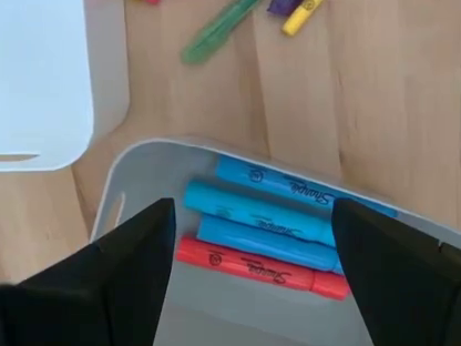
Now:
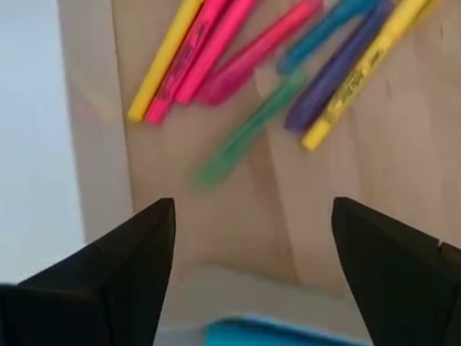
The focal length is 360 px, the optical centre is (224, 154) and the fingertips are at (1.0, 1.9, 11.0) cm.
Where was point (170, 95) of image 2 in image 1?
out of view
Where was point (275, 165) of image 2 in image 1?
[257, 46]
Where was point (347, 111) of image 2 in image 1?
out of view
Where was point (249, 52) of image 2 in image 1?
out of view
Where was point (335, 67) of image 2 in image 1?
out of view
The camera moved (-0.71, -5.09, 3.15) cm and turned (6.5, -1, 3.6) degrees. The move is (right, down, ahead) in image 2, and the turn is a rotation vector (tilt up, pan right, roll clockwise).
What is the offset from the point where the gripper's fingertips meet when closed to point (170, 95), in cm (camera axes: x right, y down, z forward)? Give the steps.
Same point in image 1: out of view, so can't triangulate
Depth by eye ≈ 20.1 cm
Right of the camera = (x - centre x) · depth / focal length = (170 - 224) · 20.1 / 360 = -3.0 cm
Down from the camera = (y - centre y) · depth / focal length = (95 - 154) · 20.1 / 360 = -3.3 cm
From the fingertips = (right, down, depth) - fingertips = (-3.0, -3.3, 20.1) - (1.0, 1.9, 11.0) = (-4.0, -5.2, 9.1) cm
Between the fingers? no
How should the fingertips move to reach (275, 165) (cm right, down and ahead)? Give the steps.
Same point in image 1: (257, 46)
Lens distortion: small
With the camera's turn undone = (257, 46) rotated by (-6.5, 1, -3.6) degrees = (257, 87)
Shift in y = 87 - 165 = -78 px
Pixels from centre = 87 - 154 = -67 px
Depth = (focal length · move down - pixels from centre · move ahead) / shift = (360 · (-5.09) - (-67) · 3.15) / (-78) = (-1832.4 - (-211.05)) / (-78) = -1621.35 / (-78) = 20.8 cm
Right of the camera = (x - centre x) · depth / focal length = (275 - 224) · 20.8 / 360 = 2.9 cm
Down from the camera = (y - centre y) · depth / focal length = (165 - 154) · 20.8 / 360 = 0.6 cm
From the fingertips = (right, down, depth) - fingertips = (2.9, 0.6, 20.8) - (1.0, 1.9, 11.0) = (1.9, -1.3, 9.8) cm
Between the fingers? no
